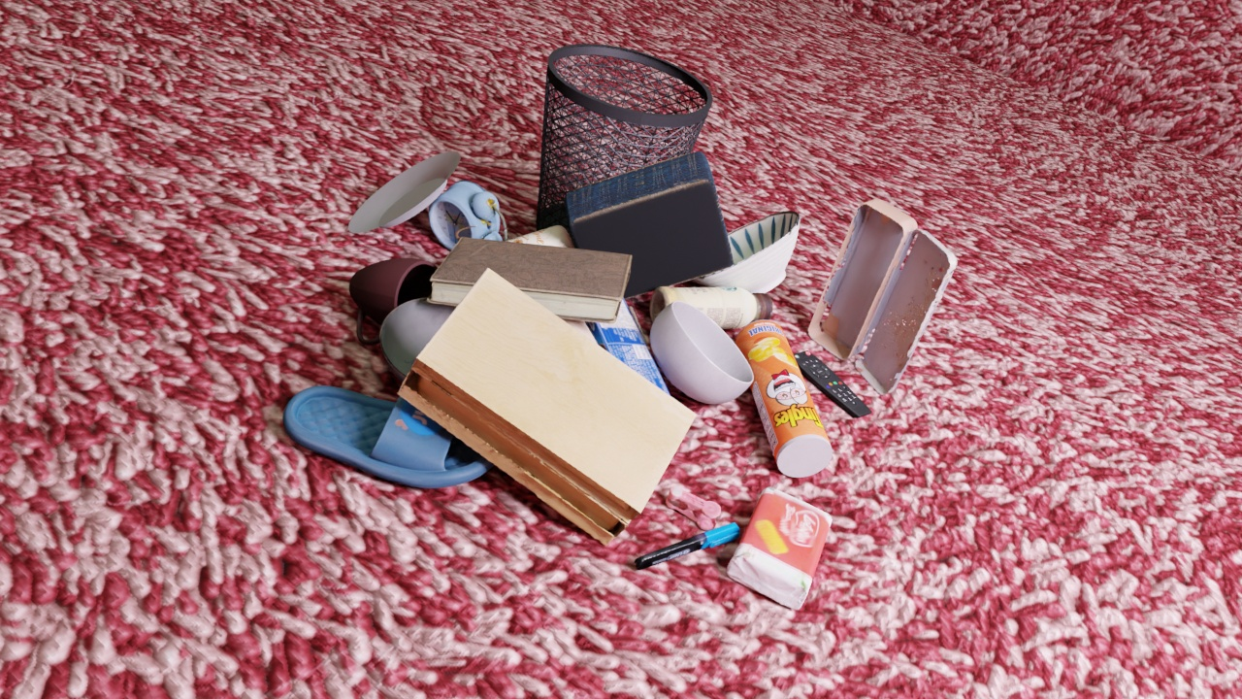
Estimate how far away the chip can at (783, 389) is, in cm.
104.8
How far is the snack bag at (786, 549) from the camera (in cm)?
87.7
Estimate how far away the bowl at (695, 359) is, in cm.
104.2
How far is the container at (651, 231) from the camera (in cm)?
113.0
